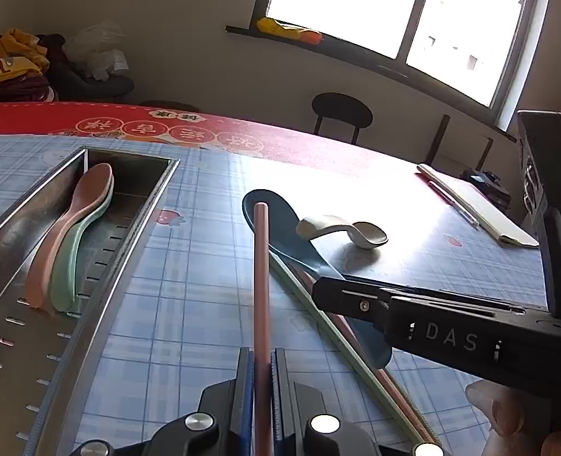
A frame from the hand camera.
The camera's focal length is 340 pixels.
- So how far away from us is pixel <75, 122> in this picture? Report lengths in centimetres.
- 43.8 centimetres
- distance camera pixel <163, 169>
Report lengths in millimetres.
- 281 millimetres
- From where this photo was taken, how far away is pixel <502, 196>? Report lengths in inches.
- 48.0 inches
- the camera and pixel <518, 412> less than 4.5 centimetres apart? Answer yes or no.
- no
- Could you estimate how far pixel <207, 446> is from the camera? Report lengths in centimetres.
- 6.7 centimetres
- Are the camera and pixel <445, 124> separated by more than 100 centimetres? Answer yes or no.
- yes
